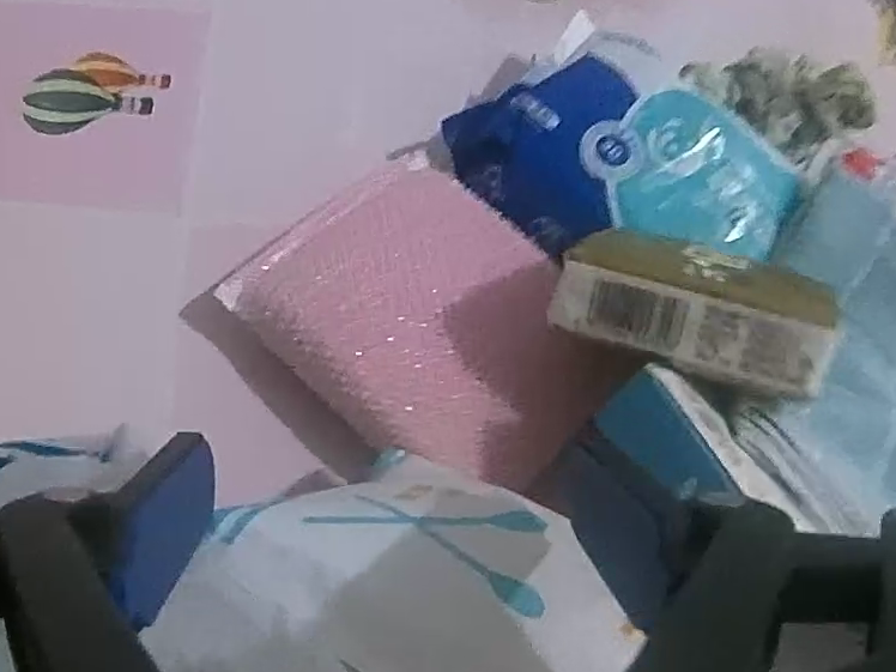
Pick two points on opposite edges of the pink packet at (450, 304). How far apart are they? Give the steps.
Physical size ~ 7.9 cm
Edges: (342, 418), (519, 232)
Size in the image = sqrt((519 - 342)**2 + (418 - 232)**2) = 257 px
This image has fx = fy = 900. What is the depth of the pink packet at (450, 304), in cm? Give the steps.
Distance from the camera = focal length * physical size / size in the image = 900 * 7.9 / 257 = 27.7 cm
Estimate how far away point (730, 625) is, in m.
0.07
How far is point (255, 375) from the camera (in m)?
0.27
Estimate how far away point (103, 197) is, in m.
0.29
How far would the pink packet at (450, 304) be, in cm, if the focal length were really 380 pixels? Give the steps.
Distance from the camera = focal length * physical size / size in the image = 380 * 7.9 / 257 = 11.7 cm
